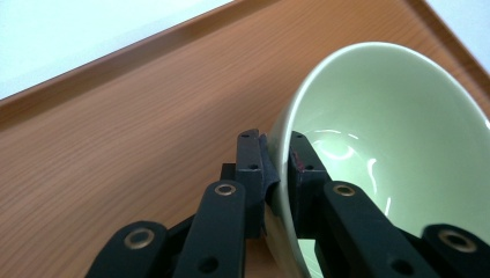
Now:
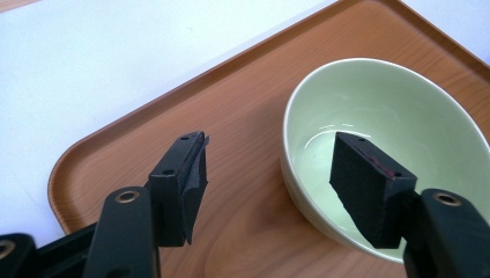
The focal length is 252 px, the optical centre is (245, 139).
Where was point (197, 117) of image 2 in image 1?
[133, 104]
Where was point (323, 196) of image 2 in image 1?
hidden
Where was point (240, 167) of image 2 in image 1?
[194, 181]
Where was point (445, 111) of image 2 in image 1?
[469, 129]
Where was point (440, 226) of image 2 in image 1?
on the gripper
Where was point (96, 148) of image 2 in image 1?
out of view
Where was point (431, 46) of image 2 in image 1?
[427, 35]
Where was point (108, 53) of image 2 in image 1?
out of view
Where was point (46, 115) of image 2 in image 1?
out of view
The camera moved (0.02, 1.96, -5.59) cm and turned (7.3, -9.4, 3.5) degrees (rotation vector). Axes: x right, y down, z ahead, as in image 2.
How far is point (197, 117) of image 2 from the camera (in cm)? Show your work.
In image 1: (133, 104)
Lens distortion: small
With the camera's turn undone = (133, 104) rotated by (-7.3, 9.4, -3.5) degrees = (179, 143)
Disparity in y = 143 - 117 = 26 px
Pixels from centre = 143 - 139 = 4 px
Depth = (focal length × move down - pixels from centre × move ahead) / disparity = (252 × 1.96 - 4 × (-5.59)) / 26 = (493.92 - (-22.36)) / 26 = 516.28 / 26 = 19.9 cm
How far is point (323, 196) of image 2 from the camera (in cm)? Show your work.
In image 1: hidden, so can't triangulate
Depth by eye ≈ 18.6 cm
